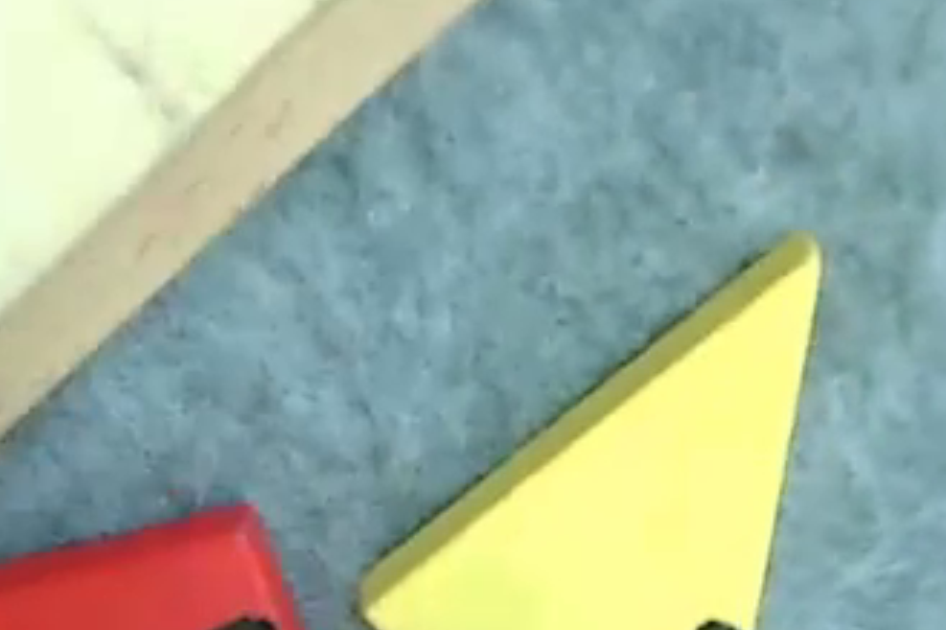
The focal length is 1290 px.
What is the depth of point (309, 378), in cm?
15.8
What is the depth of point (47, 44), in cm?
14.0
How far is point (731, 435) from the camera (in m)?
0.149
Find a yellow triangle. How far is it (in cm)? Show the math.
Position in the image: (553, 594)
Endpoints: (457, 503), (766, 571)
Size in pixels = √((766 − 457)² + (571 − 503)²) = 316 px
Physical size ≈ 3.9 cm
Distance = focal length × physical size / size in pixels = 1290 × 3.9 / 316 = 15.9 cm
